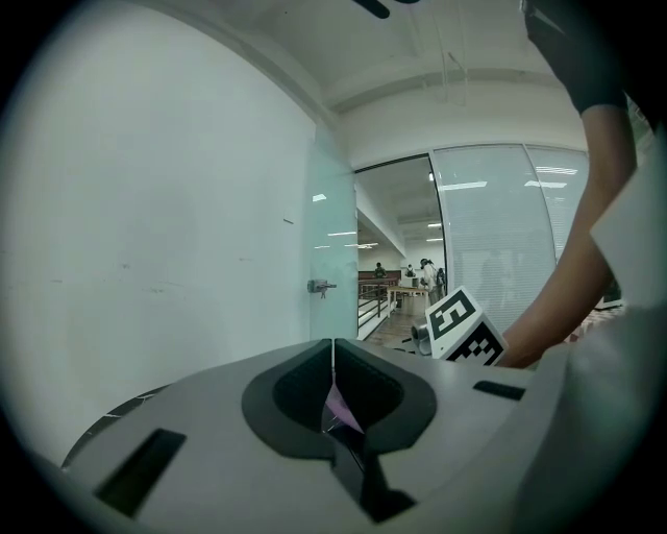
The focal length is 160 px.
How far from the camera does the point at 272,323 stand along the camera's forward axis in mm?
808

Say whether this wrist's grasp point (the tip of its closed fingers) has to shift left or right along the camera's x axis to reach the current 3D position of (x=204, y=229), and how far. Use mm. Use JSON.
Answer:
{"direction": "left", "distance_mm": 544}

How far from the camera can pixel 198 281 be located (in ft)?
1.705

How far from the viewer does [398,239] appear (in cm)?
291.0

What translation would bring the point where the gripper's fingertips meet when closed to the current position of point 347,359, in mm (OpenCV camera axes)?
(1, 5, -22)

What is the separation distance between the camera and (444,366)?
59 mm

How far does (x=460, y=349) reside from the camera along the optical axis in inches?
4.20

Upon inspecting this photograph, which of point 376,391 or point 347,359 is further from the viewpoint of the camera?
point 347,359

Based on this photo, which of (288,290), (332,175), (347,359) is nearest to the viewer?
(347,359)

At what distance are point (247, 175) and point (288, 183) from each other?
0.962 feet

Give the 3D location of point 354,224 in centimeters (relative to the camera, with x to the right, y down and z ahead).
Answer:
(24.3, -43.6, 167.8)

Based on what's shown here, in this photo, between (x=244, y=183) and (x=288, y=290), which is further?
(x=288, y=290)

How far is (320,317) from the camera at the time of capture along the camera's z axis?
1153 millimetres

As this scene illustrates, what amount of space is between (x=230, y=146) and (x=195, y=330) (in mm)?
865

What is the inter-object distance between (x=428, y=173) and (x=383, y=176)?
566mm

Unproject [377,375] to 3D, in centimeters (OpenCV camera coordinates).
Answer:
(2.2, 5.4, 6.5)

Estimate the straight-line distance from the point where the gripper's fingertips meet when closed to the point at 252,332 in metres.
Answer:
0.775

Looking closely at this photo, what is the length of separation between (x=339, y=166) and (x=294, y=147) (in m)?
0.646

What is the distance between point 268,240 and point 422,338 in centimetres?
83.4

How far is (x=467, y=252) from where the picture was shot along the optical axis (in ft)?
3.693

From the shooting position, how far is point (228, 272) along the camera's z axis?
635 millimetres

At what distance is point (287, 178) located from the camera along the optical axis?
0.933 metres

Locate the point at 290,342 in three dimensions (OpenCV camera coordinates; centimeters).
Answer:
(-26.3, 48.5, 89.8)

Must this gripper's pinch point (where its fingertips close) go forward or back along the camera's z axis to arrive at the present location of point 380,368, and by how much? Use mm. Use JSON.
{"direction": "back", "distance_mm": 44}

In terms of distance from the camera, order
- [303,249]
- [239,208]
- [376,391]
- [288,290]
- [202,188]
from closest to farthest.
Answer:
1. [376,391]
2. [202,188]
3. [239,208]
4. [288,290]
5. [303,249]

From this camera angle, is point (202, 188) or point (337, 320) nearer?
point (202, 188)

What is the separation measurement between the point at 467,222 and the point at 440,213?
265mm
